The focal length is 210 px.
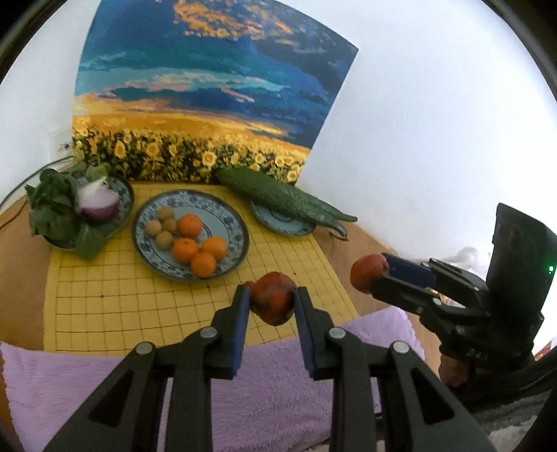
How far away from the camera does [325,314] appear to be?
0.091m

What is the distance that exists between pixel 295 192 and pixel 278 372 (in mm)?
321

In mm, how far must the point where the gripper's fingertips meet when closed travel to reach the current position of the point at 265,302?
14

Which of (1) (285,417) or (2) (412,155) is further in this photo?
(2) (412,155)

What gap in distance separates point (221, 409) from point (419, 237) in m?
0.588

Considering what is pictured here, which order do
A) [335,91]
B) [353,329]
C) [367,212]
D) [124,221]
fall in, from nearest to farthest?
[124,221] < [353,329] < [335,91] < [367,212]

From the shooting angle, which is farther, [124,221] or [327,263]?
[327,263]

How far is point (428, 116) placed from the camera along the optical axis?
317 millimetres

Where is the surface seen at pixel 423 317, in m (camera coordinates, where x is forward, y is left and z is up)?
(0.107, -0.102, -0.053)

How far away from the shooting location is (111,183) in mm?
291

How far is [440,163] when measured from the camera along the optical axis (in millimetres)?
357

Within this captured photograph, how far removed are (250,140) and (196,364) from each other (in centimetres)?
39.7

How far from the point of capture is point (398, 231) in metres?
0.501

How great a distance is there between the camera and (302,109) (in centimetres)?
36.6

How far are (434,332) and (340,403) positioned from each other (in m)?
0.098

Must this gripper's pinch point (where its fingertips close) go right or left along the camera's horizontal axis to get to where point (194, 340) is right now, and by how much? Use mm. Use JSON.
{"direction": "left", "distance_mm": 29}

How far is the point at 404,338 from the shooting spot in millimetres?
327

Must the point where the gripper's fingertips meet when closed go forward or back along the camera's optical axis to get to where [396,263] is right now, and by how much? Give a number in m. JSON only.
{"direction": "forward", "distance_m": 0.020}

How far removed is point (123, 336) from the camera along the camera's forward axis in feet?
0.582

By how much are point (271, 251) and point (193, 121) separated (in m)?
0.263

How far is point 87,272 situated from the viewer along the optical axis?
0.649 ft

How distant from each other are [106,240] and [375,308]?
477mm

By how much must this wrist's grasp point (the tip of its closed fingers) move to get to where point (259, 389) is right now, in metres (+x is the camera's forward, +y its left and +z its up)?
(0.063, 0.011, -0.135)

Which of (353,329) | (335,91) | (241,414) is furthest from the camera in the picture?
(335,91)

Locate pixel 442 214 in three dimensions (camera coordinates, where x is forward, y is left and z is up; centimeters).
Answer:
(41.6, -44.9, 6.0)

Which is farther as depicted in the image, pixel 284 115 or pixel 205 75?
pixel 284 115

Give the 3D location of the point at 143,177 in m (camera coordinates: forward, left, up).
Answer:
(0.342, 0.237, 0.114)
